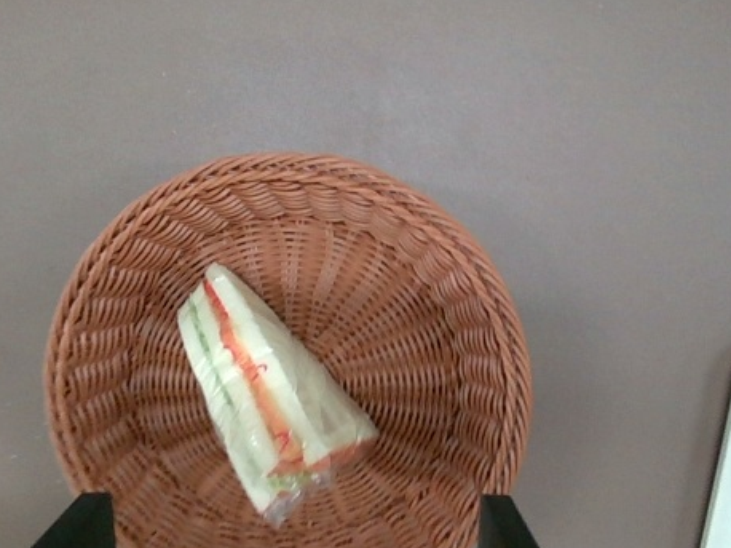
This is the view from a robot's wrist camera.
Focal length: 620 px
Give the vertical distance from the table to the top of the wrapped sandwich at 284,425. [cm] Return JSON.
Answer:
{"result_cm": 12.9}
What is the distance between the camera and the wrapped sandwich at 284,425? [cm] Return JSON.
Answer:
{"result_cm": 31.0}
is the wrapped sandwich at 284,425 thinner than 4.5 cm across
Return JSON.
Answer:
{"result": false}
